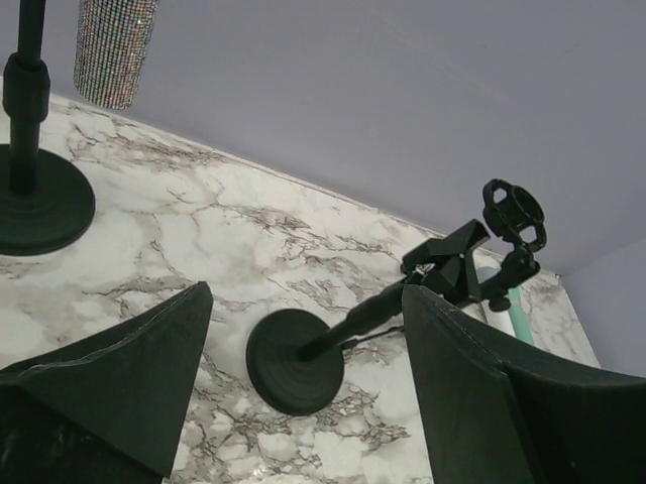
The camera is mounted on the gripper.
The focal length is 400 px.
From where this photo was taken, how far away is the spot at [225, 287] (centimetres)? About 41.2 cm from the camera.
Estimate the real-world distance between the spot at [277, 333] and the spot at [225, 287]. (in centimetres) Just about 7.3 cm.
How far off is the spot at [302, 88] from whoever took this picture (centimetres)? It's 45.3 cm away.
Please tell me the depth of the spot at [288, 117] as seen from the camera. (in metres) I'd estimate 0.485 m.
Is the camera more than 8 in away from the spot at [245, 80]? Yep.
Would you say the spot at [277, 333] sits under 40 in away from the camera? Yep.
